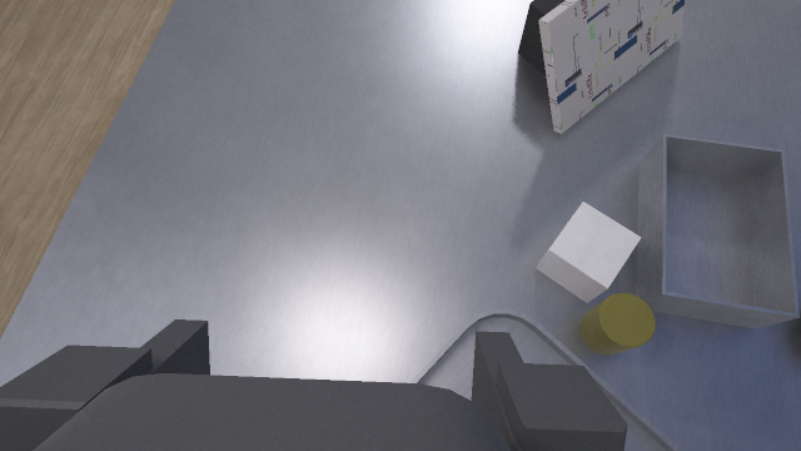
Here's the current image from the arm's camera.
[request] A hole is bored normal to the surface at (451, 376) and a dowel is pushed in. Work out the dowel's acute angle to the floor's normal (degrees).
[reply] 0 degrees
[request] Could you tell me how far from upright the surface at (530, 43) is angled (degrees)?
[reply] 0 degrees
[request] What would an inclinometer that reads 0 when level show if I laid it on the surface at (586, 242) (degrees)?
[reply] 0 degrees
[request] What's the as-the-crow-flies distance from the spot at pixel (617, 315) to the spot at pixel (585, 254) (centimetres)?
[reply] 5 cm
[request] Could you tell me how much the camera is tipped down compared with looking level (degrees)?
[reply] 69 degrees
